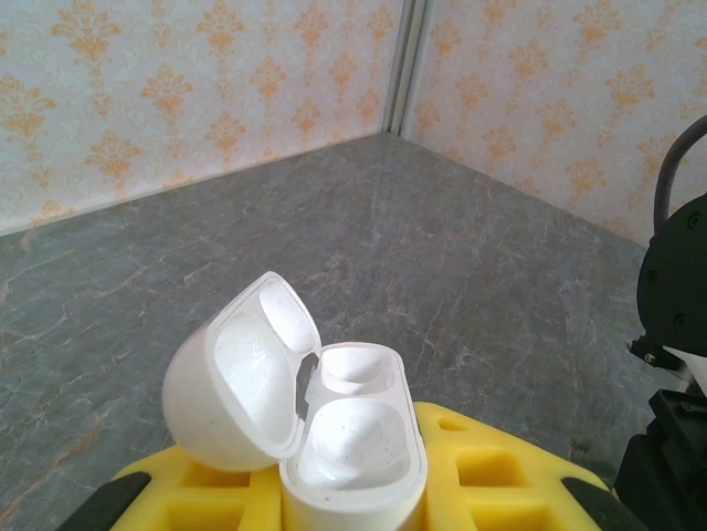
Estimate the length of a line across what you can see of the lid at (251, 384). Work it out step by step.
Actual span ≈ 2.2 cm
Opposite edges: (202, 328), (300, 441)
Span in the image = sqrt((300 - 202)^2 + (441 - 328)^2) = 150 px
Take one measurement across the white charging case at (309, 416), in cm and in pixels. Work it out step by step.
Actual span ≈ 3.8 cm
Opposite edges: (196, 332), (419, 498)
Span in the image = sqrt((419 - 196)^2 + (498 - 332)^2) = 278 px
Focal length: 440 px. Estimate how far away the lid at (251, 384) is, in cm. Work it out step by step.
Distance = focal length * actual span / span in the image = 440 * 2.2 / 150 = 6.5 cm
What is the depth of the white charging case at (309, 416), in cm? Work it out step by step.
Distance = focal length * actual span / span in the image = 440 * 3.8 / 278 = 6.0 cm
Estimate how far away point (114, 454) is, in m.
0.253
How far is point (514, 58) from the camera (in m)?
0.630
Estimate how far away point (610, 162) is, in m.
0.594
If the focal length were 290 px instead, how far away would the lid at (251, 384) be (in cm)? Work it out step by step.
Distance = focal length * actual span / span in the image = 290 * 2.2 / 150 = 4.3 cm
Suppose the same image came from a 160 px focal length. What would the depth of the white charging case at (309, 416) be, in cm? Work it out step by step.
Distance = focal length * actual span / span in the image = 160 * 3.8 / 278 = 2.2 cm
